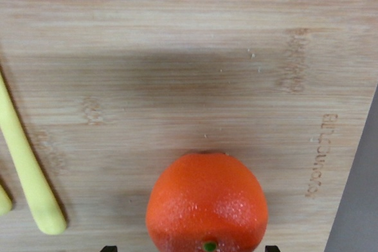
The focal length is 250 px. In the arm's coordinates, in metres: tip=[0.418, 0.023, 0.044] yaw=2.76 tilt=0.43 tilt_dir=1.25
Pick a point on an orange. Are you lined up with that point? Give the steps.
Orange: pixel (207, 211)
Where the gripper would land: (192, 214)
Offset right in the image ≈ 0.010 m
Offset up in the image ≈ 0.048 m
Image right, in the arm's axes = (cos(yaw), sin(yaw)) = (cos(2.76), sin(2.76)) = (-0.928, 0.372)
Image up, in the arm's axes = (-sin(yaw), cos(yaw)) = (-0.372, -0.928)
Move = offset right × image right + offset up × image up = 0.010 × (-0.928, 0.372) + 0.048 × (-0.372, -0.928) = (-0.027, -0.041) m
New position = tip + move = (0.418, 0.023) + (-0.027, -0.041) = (0.391, -0.018) m
Distance to move = √((-0.027)² + (-0.041)²) = 0.049 m
Lined up (within 0.02 m)? 0.049 ≥ 0.02, so no
